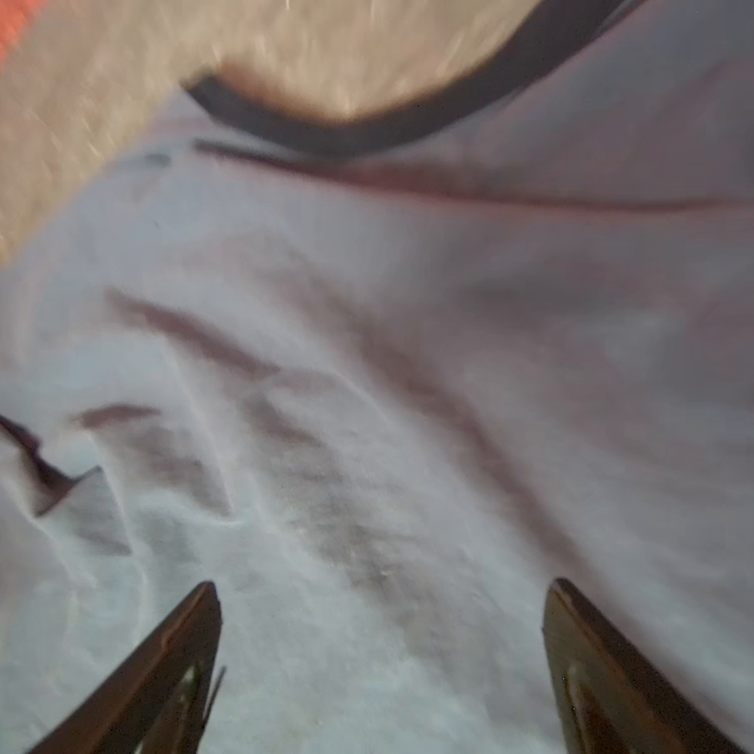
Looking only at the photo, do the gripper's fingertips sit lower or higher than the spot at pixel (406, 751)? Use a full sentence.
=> The gripper's fingertips are higher in the photo.
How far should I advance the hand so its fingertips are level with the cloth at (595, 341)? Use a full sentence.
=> The approach depth from the fingertips to the cloth at (595, 341) is about 0.070 metres.
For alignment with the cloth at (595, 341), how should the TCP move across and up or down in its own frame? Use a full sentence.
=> The sideways and vertical offset from the gripper's axis to the cloth at (595, 341) is 0.076 metres right and 0.030 metres up.
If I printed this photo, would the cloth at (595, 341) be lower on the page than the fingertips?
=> No.
